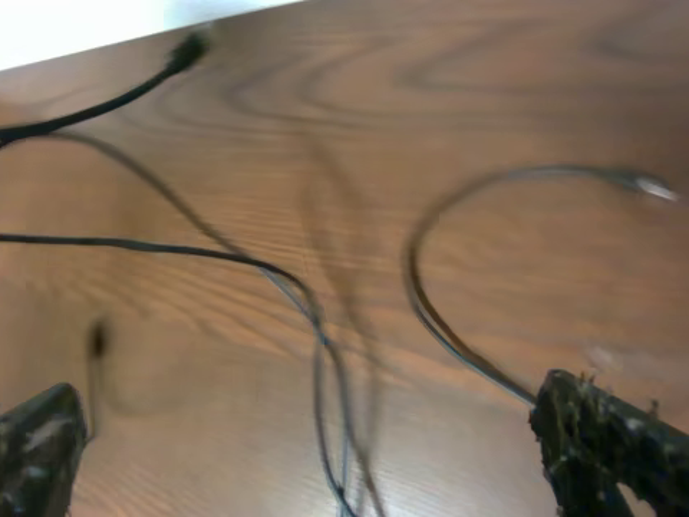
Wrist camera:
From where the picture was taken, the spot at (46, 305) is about 53 centimeters away.
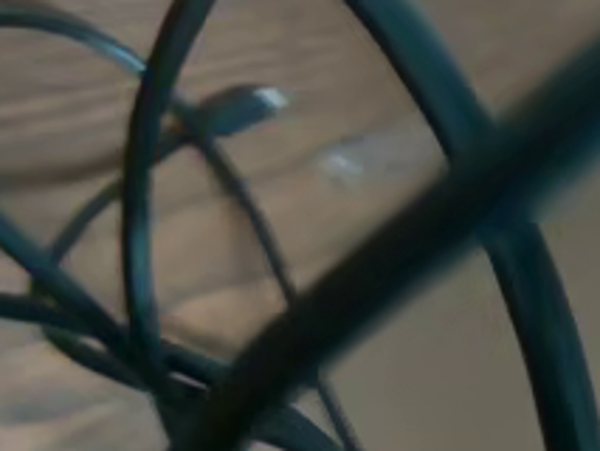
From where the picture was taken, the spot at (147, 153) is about 29 centimeters away.
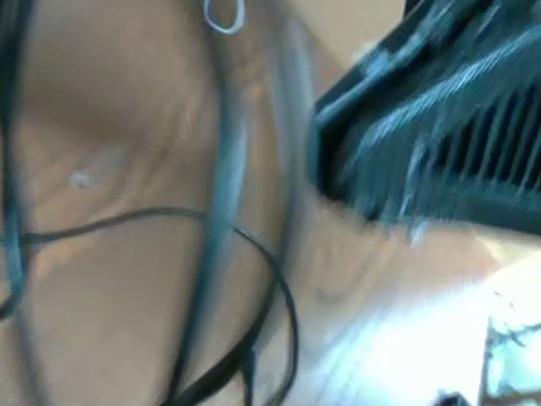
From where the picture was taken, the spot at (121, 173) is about 48 centimeters away.
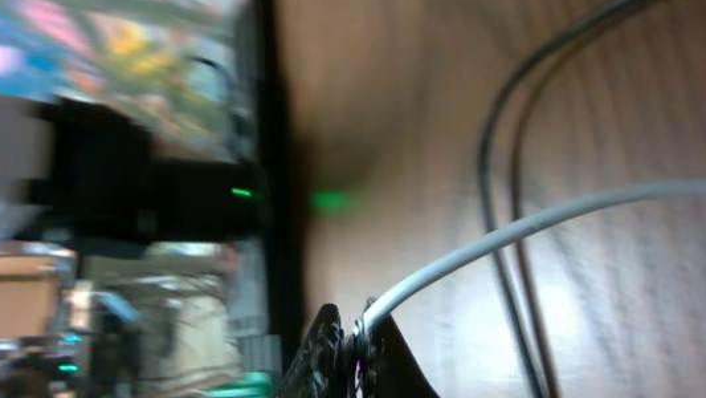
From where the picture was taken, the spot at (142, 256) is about 29 centimeters away.
